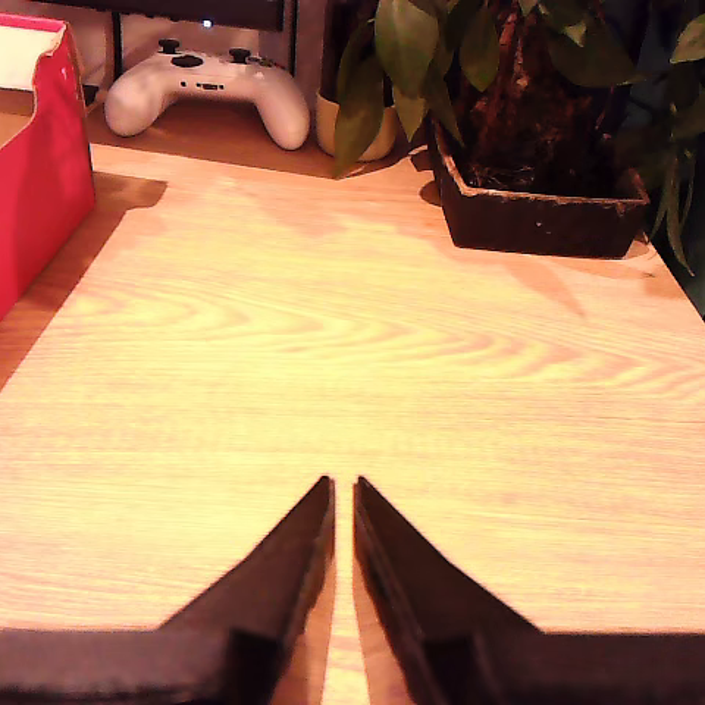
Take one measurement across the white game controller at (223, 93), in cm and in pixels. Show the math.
Physical span ≈ 14.7 cm
Edges: (112, 85), (303, 100)
Apparent span = sqrt((303 - 112)^2 + (100 - 85)^2) = 192 px
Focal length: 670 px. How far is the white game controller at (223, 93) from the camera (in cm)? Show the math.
Depth = focal length * physical span / apparent span = 670 * 14.7 / 192 = 51.3 cm
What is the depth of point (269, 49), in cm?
55.3
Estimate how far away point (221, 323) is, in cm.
35.3
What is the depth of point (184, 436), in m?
0.289
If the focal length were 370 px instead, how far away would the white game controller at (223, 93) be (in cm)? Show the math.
Depth = focal length * physical span / apparent span = 370 * 14.7 / 192 = 28.3 cm
